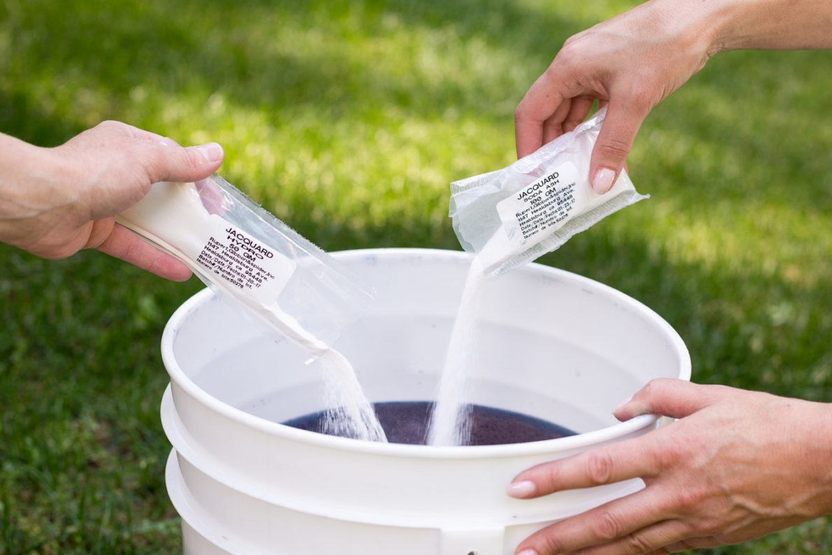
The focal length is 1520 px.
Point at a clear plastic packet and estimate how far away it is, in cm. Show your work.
Pixel: (249, 259)
Edge pixels: (148, 194), (350, 322)
Span in the image = √((350 − 148)² + (322 − 194)²) = 239 px
Real span ≈ 14.3 cm
Distance = focal length × real span / span in the image = 1520 × 14.3 / 239 = 90.9 cm
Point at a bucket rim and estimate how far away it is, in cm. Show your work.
Pixel: (425, 450)
Edge pixels: (173, 383), (689, 374)
Span in the image = √((689 − 173)² + (383 − 374)²) = 516 px
Real span ≈ 27.4 cm
Distance = focal length × real span / span in the image = 1520 × 27.4 / 516 = 80.7 cm
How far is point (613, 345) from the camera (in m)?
0.986
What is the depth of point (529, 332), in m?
1.042
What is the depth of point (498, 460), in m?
0.784
